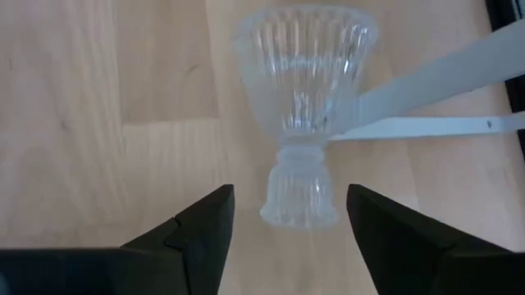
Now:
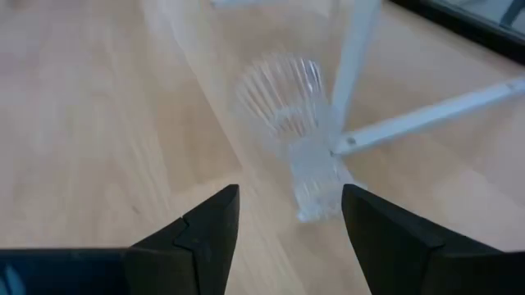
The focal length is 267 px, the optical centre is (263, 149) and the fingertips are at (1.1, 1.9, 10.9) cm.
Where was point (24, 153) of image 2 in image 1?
out of view
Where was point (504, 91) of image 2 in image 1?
[483, 128]
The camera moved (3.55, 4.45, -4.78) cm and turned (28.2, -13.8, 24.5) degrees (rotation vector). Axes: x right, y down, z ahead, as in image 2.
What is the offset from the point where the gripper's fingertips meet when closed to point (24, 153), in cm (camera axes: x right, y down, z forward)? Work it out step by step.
Match in image 1: out of view, so can't triangulate
Estimated depth ≈ 20.3 cm
Right of the camera ≈ -18.5 cm
Down from the camera ≈ 0.3 cm
From the fingertips = (right, down, depth) - fingertips = (-18.5, 0.3, 20.3) - (1.1, 1.9, 10.9) = (-19.6, -1.6, 9.4) cm
Between the fingers? no
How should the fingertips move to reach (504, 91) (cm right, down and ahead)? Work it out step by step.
Match in image 1: (483, 128)
Lens distortion: small
Without the rotation = (483, 128) rotated by (-28.2, 13.8, -24.5) degrees = (607, 139)
Parallax in x = 607 - 504 = 103 px
Pixels from centre = 607 - 263 = 344 px
Depth = (focal length * move right - pixels from centre * move ahead) / parallax = (267 * 3.55 - 344 * (-4.78)) / 103 = (947.85 - (-1644.32)) / 103 = 2592.17 / 103 = 25.2 cm
Right of the camera ≈ 23.0 cm
Down from the camera ≈ -5.5 cm
From the fingertips = (right, down, depth) - fingertips = (23.0, -5.5, 25.2) - (1.1, 1.9, 10.9) = (21.9, -7.4, 14.3) cm
Between the fingers? no
